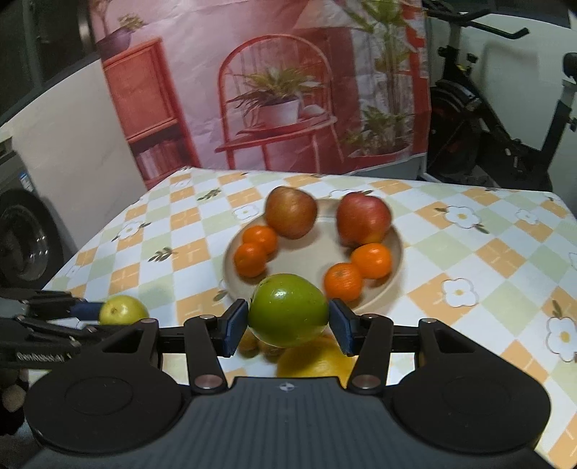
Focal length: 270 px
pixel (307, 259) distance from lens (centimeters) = 30.4
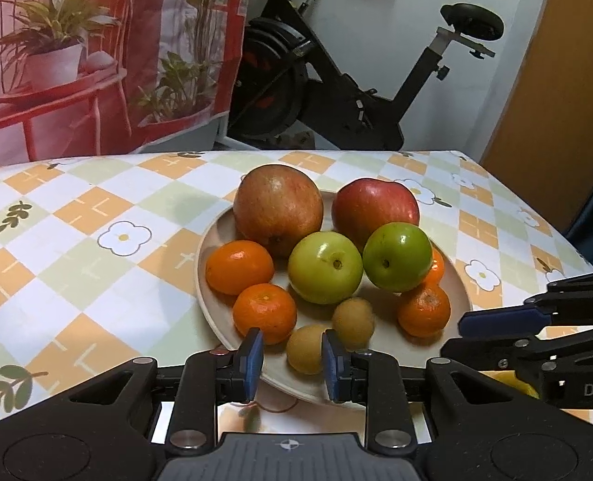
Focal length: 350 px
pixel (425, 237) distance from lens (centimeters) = 21.4
